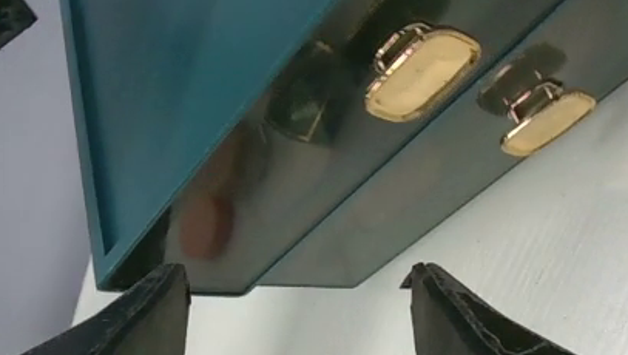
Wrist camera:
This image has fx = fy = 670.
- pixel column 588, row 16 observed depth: 236 millimetres
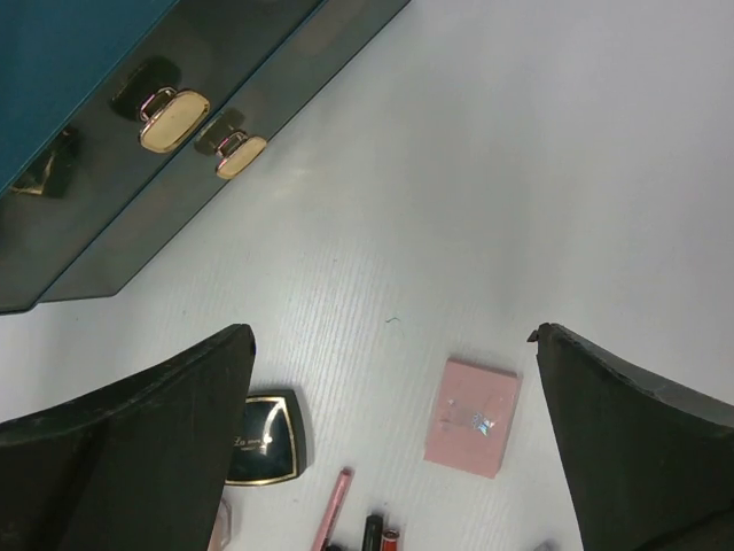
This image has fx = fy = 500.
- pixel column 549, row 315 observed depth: 340 millimetres
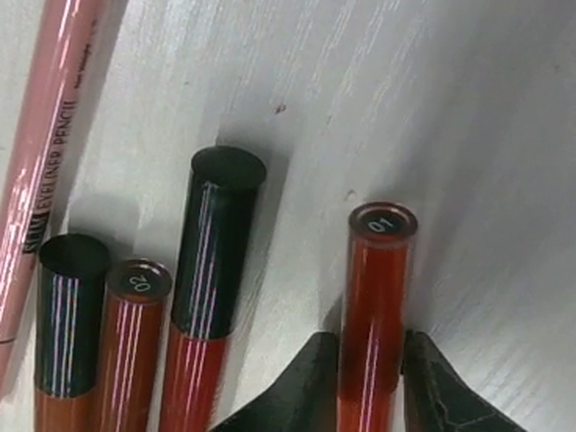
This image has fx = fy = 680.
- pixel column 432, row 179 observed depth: 123 millimetres
